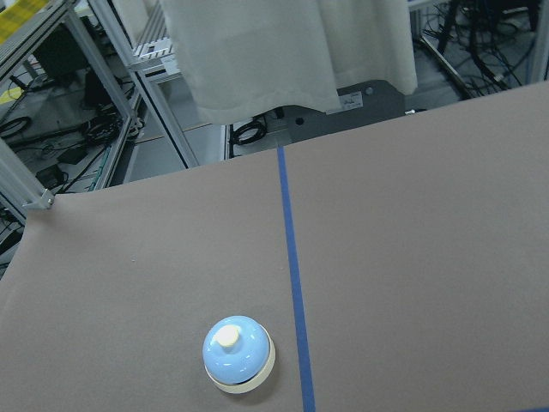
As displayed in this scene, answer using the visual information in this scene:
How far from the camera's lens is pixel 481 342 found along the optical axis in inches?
13.02

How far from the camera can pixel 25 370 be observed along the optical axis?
447 millimetres

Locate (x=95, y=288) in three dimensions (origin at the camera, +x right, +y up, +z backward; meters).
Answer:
(-0.227, -0.103, -0.506)

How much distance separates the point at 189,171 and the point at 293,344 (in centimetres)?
34.2

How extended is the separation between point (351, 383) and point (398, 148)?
11.95 inches

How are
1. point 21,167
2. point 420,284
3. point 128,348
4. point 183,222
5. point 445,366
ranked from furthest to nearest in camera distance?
point 21,167 → point 183,222 → point 128,348 → point 420,284 → point 445,366

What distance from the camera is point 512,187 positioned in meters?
0.43

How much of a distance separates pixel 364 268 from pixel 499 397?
0.16 m

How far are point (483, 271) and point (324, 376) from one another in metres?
0.18

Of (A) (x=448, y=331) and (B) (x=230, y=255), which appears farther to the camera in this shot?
(B) (x=230, y=255)

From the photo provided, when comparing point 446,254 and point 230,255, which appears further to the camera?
point 230,255

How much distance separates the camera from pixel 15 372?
0.45 meters

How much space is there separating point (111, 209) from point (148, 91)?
54.3 centimetres

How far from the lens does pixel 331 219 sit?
0.47 meters

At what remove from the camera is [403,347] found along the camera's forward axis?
1.135ft

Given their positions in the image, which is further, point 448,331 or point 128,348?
point 128,348

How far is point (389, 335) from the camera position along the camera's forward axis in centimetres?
35.7

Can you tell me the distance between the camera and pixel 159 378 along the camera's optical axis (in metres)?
0.39

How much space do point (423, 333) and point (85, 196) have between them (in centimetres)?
54.6

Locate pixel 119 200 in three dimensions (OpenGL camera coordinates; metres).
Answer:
(-0.241, 0.011, -0.619)

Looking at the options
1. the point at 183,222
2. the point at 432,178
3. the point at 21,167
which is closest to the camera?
the point at 432,178

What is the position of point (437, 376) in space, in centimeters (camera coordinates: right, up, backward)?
(13.2, -13.7, -32.2)

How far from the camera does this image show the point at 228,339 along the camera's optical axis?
349 mm
